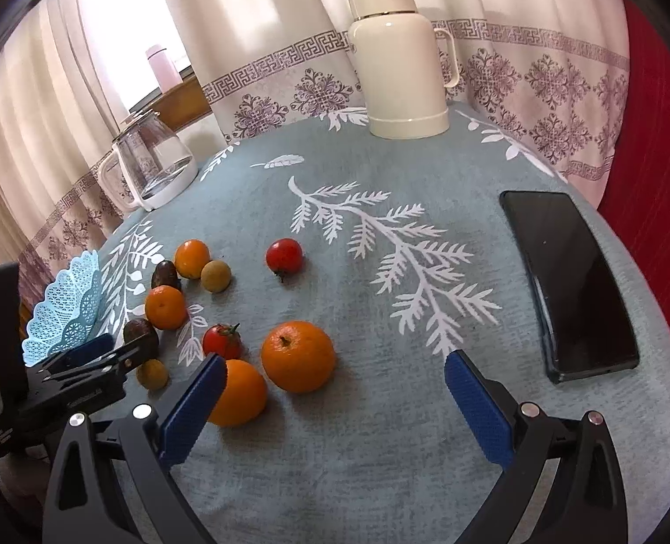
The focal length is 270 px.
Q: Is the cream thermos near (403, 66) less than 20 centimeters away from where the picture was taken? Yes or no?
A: no
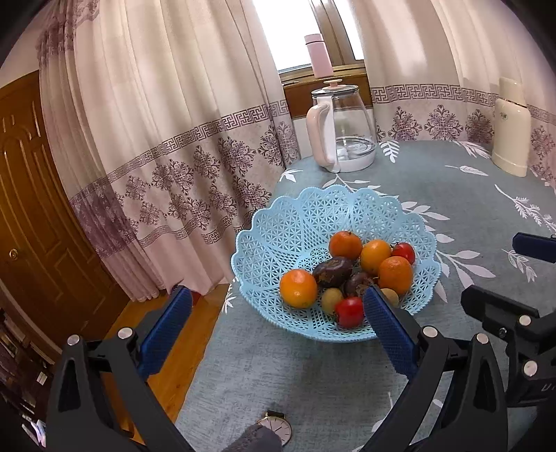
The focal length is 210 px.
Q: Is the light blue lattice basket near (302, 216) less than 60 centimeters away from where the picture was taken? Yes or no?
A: yes
